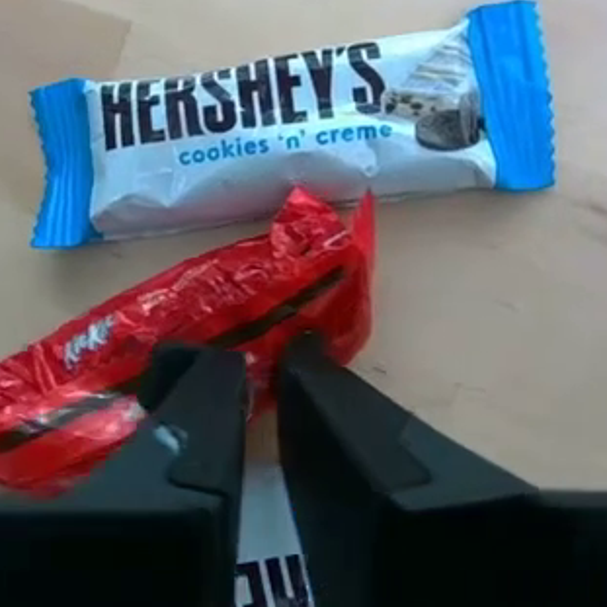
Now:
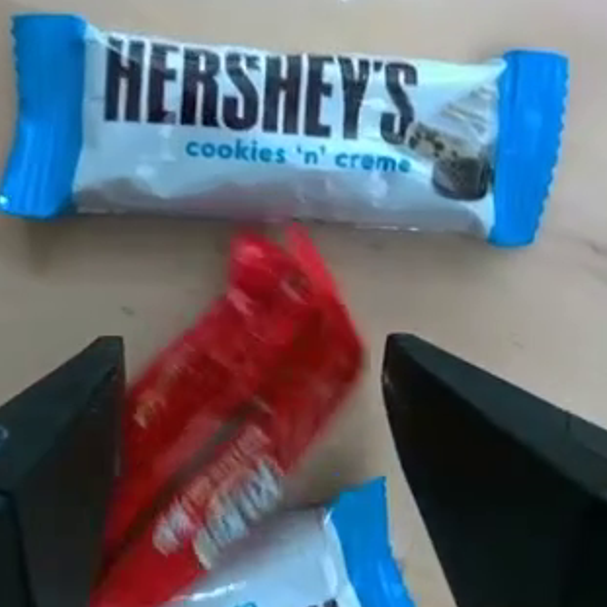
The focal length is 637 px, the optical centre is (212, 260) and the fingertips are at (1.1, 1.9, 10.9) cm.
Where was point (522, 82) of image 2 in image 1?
[491, 34]
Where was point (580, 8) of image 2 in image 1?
out of view
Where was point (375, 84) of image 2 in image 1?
[340, 66]
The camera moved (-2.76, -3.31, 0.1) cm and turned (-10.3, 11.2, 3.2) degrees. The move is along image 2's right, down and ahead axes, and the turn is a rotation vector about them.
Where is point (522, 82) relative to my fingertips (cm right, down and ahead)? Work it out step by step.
Same point in image 1: (491, 34)
Lens distortion: small
With the camera's turn undone = (491, 34) rotated by (10.3, -11.2, -3.2) degrees = (353, -98)
Disparity in y = -98 - 82 = -180 px
Pixels from centre = -98 - 260 = -358 px
Depth = (focal length * move down - pixels from centre * move ahead) / disparity = (637 * (-3.31) - (-358) * 0.1) / (-180) = (-2108.47 - (-35.8)) / (-180) = -2072.67 / (-180) = 11.5 cm
Right of the camera = (x - centre x) * depth / focal length = (522 - 212) * 11.5 / 637 = 5.6 cm
Down from the camera = (y - centre y) * depth / focal length = (82 - 260) * 11.5 / 637 = -3.2 cm
Offset = (right, down, depth) - fingertips = (5.6, -3.2, 11.5) - (1.1, 1.9, 10.9) = (4.5, -5.1, 0.6) cm
Would closing now pinch that exact spot? no
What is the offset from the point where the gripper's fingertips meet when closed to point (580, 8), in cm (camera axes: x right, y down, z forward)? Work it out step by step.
Same point in image 1: out of view, so can't triangulate
Depth by eye ≈ 11.3 cm
Right of the camera = (x - centre x) * depth / focal length = (580 - 212) * 11.3 / 637 = 6.5 cm
Down from the camera = (y - centre y) * depth / focal length = (8 - 260) * 11.3 / 637 = -4.5 cm
Offset = (right, down, depth) - fingertips = (6.5, -4.5, 11.3) - (1.1, 1.9, 10.9) = (5.4, -6.4, 0.4) cm
Would closing now pinch that exact spot? no
